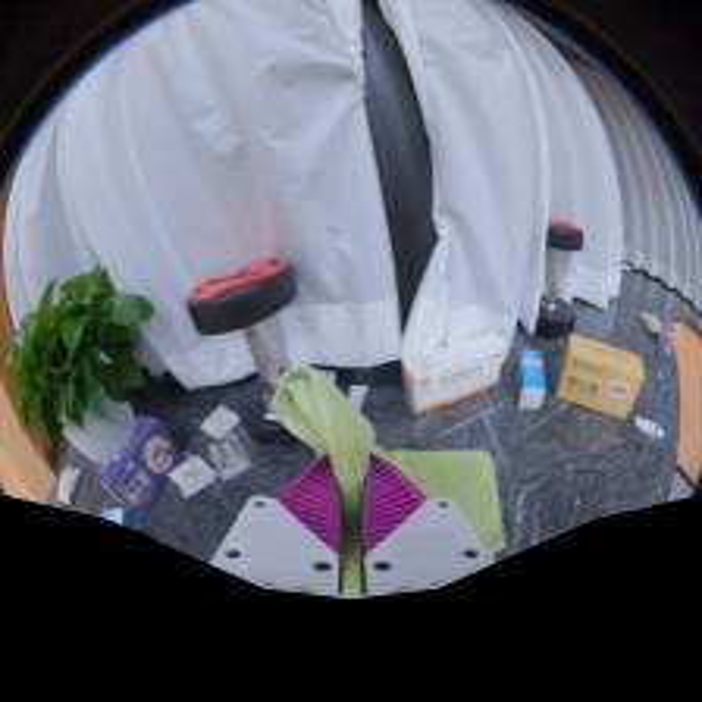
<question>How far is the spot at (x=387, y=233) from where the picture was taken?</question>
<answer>About 35.4 cm.</answer>
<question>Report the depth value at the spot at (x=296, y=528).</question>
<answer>About 8.0 cm.</answer>
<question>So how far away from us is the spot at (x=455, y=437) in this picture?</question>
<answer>About 37.6 cm.</answer>
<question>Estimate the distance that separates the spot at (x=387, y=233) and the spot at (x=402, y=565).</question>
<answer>About 37.0 cm.</answer>
